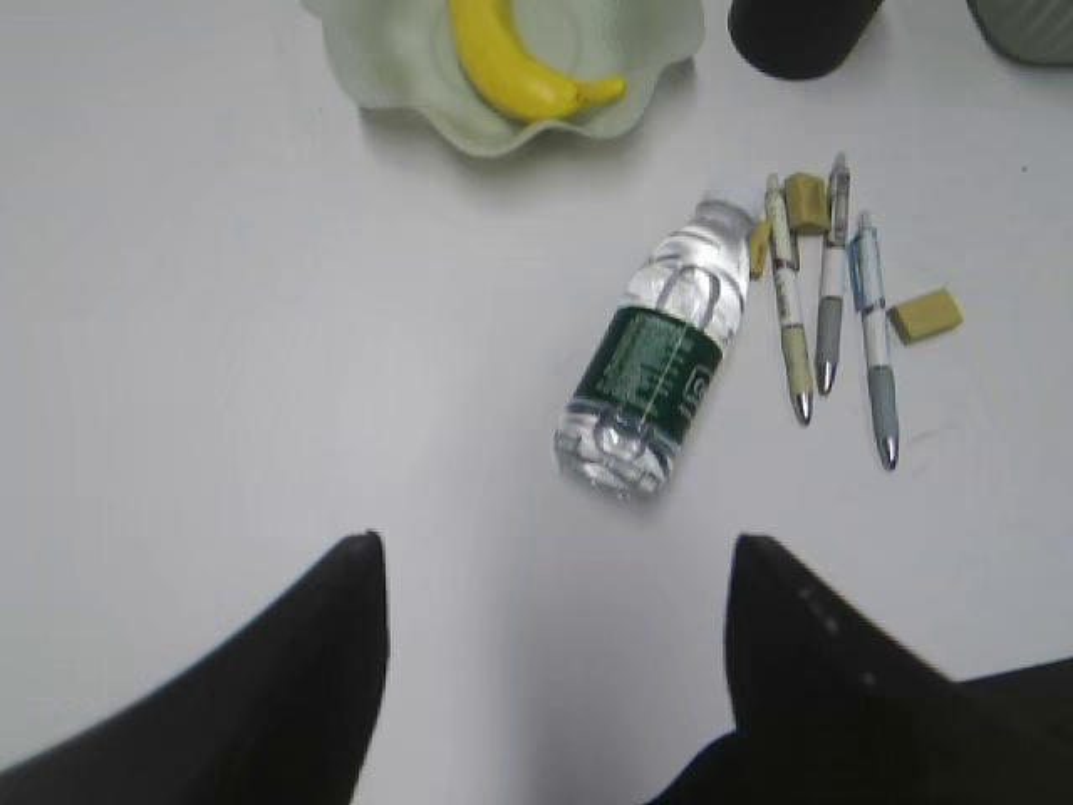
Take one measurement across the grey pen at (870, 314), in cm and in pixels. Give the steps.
Actual size ≈ 13.7 cm
Endpoints: (860, 222), (889, 469)
Apparent size = sqrt((889 - 860)^2 + (469 - 222)^2) = 249 px
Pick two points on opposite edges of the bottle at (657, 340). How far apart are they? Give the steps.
Actual size ≈ 5.5 cm
Endpoints: (612, 319), (715, 368)
Apparent size = sqrt((715 - 612)^2 + (368 - 319)^2) = 114 px
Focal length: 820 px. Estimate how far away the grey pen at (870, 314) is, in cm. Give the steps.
Distance = focal length * actual size / apparent size = 820 * 13.7 / 249 = 45.1 cm
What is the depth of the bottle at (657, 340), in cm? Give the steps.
Distance = focal length * actual size / apparent size = 820 * 5.5 / 114 = 39.6 cm
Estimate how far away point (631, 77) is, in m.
0.441
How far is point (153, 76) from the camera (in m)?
0.472
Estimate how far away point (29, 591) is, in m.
0.396
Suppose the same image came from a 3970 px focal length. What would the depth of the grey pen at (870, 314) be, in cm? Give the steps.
Distance = focal length * actual size / apparent size = 3970 * 13.7 / 249 = 218.4 cm
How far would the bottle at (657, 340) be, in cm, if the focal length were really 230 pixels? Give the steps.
Distance = focal length * actual size / apparent size = 230 * 5.5 / 114 = 11.1 cm
